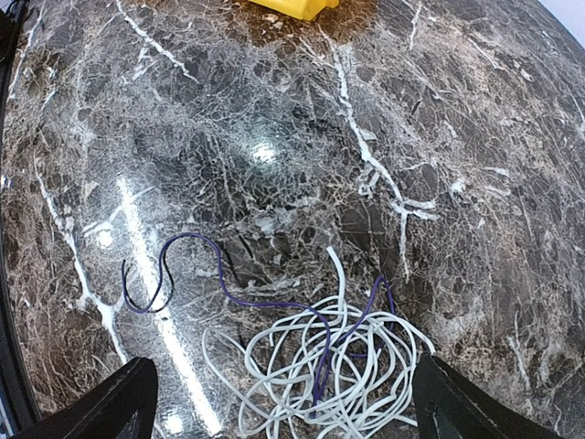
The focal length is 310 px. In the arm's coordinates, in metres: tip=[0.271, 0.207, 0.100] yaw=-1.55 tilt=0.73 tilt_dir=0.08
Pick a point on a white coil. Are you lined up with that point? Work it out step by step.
White coil: at (350, 409)
Where the gripper would land if it went straight down: (293, 347)
Offset right in the picture ≈ 0.035 m
Offset up in the picture ≈ -0.041 m
Picture right, in the arm's axes = (cos(yaw), sin(yaw)) = (cos(-1.55), sin(-1.55)) = (0.021, -1.000)
Picture up, in the arm's axes = (-sin(yaw), cos(yaw)) = (1.000, 0.021)
Move = offset right × picture right + offset up × picture up = 0.035 × (0.021, -1.000) + (-0.041) × (1.000, 0.021) = (-0.040, -0.036) m
New position = tip + move = (0.271, 0.207) + (-0.040, -0.036) = (0.231, 0.171) m
Distance to move = √((-0.040)² + (-0.036)²) = 0.054 m
Lined up (within 0.02 m)? 0.054 ≥ 0.02, so no
